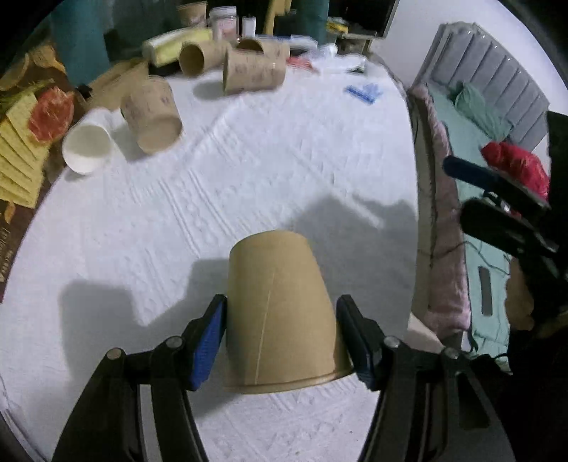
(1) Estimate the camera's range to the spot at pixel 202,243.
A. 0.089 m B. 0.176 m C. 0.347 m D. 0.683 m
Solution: B.
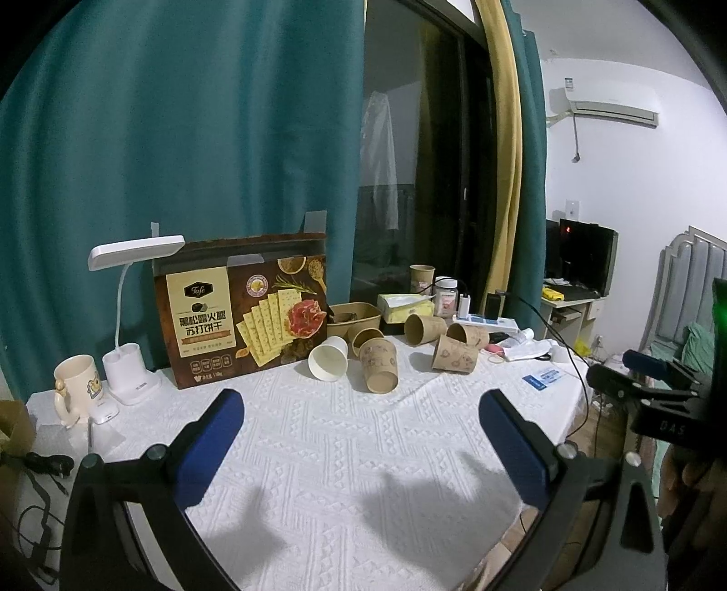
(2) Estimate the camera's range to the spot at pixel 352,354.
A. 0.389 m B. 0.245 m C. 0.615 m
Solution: C.
